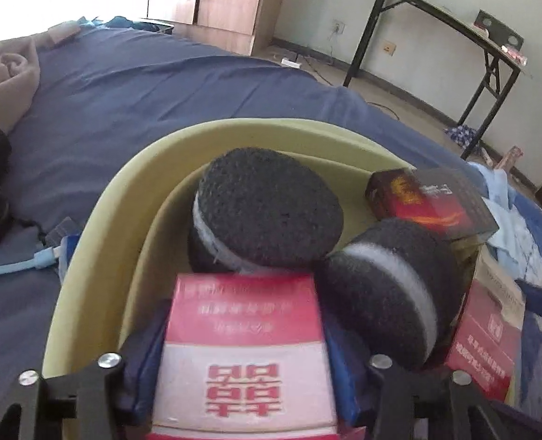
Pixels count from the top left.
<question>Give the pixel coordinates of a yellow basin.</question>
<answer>96,224</answer>
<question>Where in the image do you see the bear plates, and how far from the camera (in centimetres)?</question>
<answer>not in this picture</answer>
